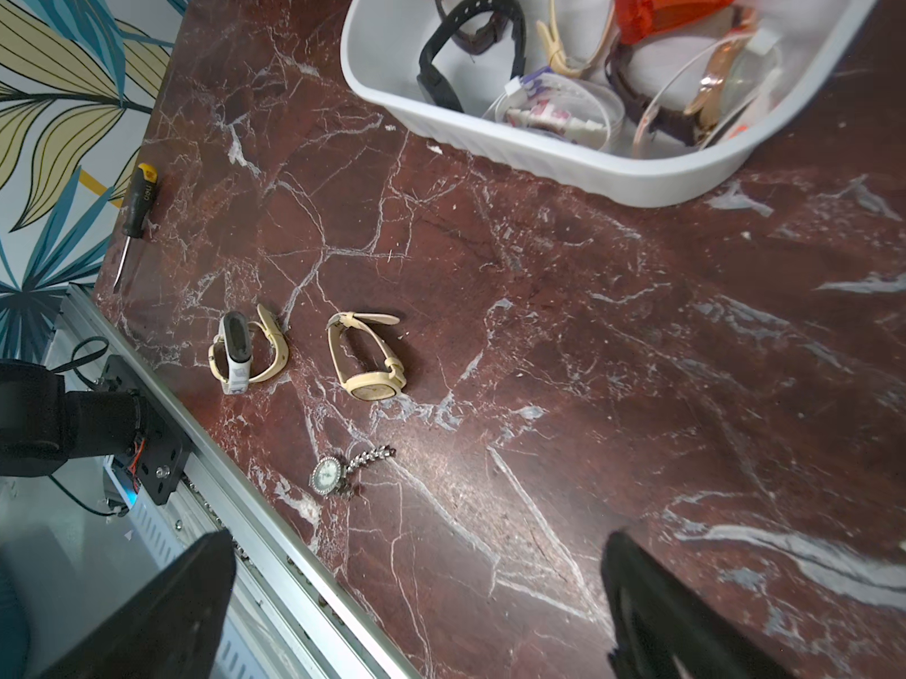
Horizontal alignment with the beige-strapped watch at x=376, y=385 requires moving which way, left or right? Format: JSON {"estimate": "left"}
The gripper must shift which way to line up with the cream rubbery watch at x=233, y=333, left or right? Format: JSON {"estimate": "left"}
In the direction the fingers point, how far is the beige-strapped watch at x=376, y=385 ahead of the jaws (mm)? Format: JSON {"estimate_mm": 147}
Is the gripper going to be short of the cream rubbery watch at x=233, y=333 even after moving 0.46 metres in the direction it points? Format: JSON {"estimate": false}
